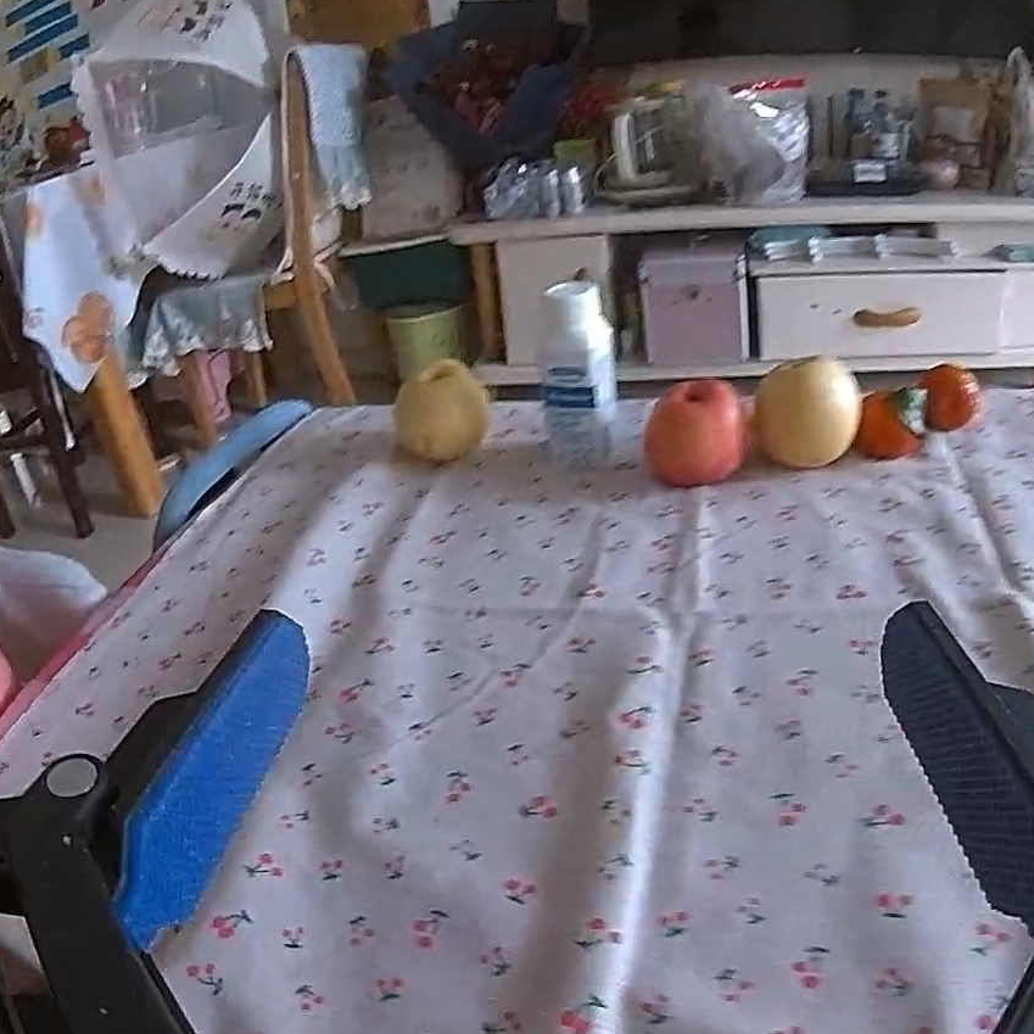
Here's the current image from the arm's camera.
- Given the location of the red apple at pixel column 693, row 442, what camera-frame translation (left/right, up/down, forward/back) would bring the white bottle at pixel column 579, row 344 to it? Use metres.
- right 0.078 metres; down 0.069 metres; back 0.026 metres
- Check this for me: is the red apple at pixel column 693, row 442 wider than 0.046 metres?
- yes
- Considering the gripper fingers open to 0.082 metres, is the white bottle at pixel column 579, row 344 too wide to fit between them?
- no
